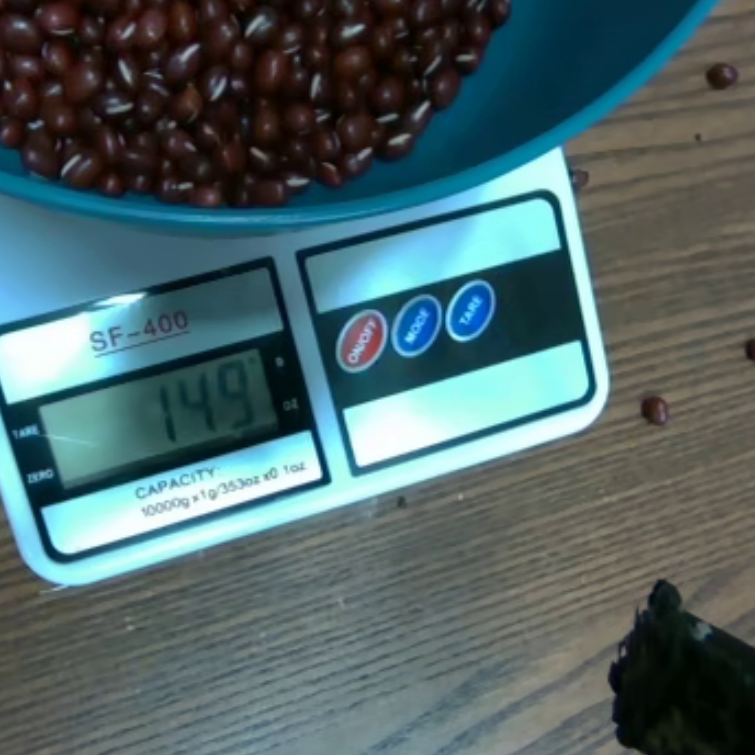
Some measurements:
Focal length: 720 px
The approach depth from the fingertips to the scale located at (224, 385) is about 8.0 centimetres.
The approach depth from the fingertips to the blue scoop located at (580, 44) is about 6.3 centimetres.
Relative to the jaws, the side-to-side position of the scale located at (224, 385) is 1.8 centimetres left.
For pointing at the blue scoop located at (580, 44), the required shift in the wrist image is up.
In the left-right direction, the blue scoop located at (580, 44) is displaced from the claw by 4.8 centimetres right.
